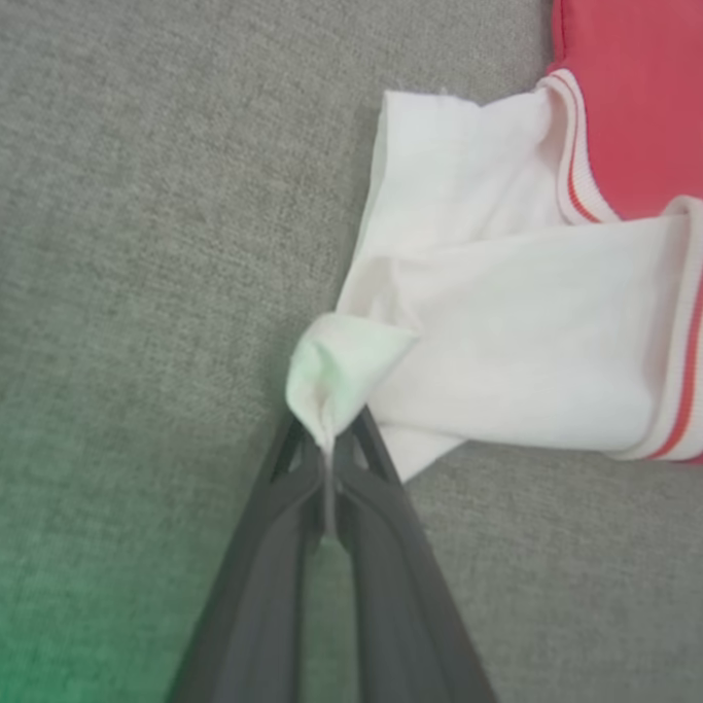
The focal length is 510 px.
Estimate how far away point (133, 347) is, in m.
0.09
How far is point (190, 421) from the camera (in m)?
0.09
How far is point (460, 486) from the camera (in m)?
0.11
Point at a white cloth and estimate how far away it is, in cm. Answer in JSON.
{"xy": [530, 299], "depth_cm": 10.9}
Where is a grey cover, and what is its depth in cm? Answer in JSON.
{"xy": [23, 160], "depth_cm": 8.5}
